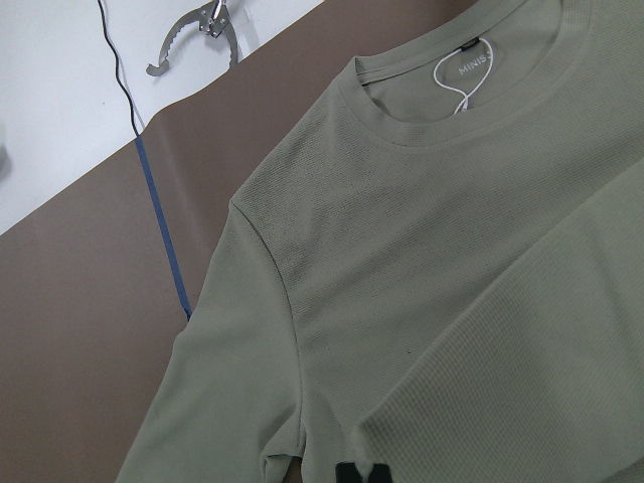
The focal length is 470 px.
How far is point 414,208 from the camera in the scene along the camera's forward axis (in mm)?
367

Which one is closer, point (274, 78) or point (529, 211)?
point (529, 211)

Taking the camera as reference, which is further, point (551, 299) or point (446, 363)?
point (551, 299)

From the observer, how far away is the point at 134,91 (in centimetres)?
66.6

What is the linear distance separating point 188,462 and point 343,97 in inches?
14.43

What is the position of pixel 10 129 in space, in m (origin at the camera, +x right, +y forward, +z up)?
(-0.532, 0.788, 0.188)

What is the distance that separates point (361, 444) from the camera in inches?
6.77

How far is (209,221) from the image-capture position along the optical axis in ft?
1.49

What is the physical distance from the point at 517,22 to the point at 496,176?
11.6 centimetres

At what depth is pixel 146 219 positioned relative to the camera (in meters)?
0.49

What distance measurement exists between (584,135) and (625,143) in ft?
0.08

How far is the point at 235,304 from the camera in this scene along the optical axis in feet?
1.42

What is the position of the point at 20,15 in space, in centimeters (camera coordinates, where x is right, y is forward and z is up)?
(-52.8, 80.6, 39.2)

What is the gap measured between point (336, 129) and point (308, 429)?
0.26 meters

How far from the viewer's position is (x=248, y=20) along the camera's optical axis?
58.6 cm

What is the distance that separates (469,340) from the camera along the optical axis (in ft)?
0.68

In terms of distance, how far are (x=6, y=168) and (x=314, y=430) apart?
28.15 inches

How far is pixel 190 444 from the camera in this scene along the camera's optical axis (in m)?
0.44

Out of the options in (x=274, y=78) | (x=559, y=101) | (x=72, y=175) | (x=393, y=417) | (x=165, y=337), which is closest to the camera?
(x=393, y=417)

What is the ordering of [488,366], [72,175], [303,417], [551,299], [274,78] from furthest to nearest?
[72,175] > [274,78] > [303,417] > [551,299] > [488,366]

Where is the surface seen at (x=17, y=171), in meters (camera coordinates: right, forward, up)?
(-0.506, 0.769, 0.113)

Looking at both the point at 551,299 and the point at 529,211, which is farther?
the point at 529,211

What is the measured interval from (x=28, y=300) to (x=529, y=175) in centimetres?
57.2
